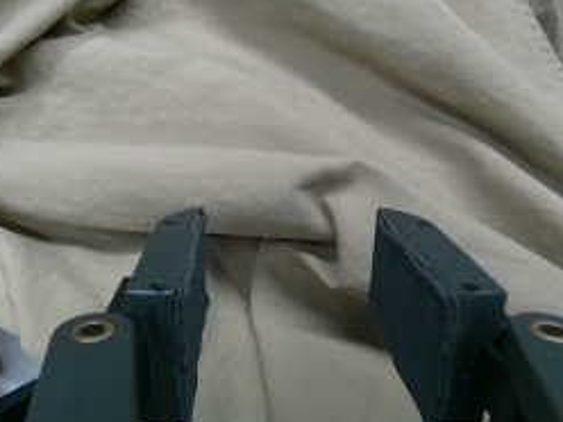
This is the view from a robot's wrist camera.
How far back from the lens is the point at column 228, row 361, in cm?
15.0
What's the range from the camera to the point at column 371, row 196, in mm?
141
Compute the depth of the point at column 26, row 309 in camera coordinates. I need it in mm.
146
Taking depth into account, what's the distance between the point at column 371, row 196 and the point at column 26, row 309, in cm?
10.9
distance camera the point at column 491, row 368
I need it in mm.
73
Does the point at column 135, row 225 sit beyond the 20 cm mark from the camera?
no
